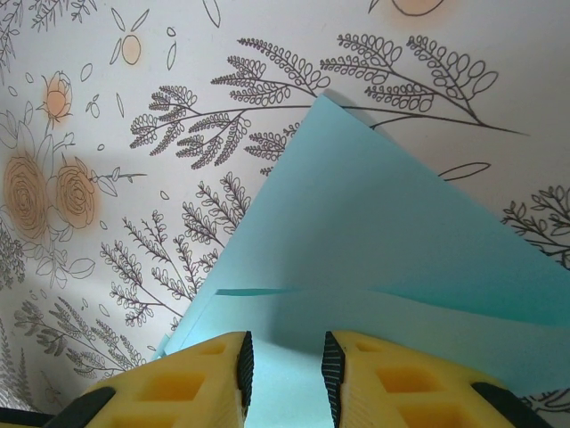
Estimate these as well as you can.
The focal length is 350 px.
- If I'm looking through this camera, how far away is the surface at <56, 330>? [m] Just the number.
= 0.167
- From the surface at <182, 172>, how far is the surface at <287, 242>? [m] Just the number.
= 0.042
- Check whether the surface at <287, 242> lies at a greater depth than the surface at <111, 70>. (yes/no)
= No
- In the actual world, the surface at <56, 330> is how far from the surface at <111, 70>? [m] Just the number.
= 0.127
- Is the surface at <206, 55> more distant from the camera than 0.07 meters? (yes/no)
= Yes
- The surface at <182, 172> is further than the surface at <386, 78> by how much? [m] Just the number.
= 0.034
